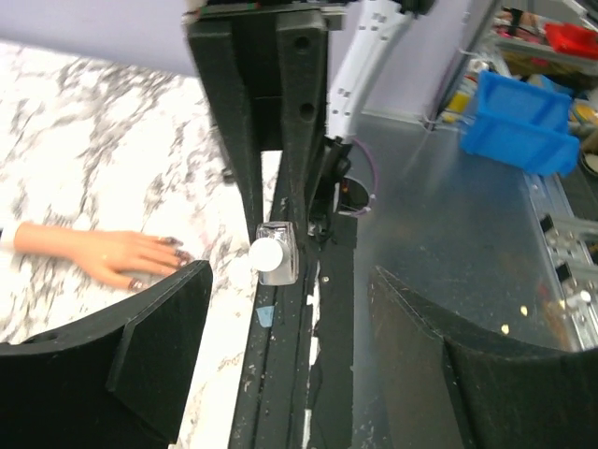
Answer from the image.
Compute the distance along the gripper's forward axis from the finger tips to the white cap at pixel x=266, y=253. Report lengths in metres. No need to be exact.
0.02
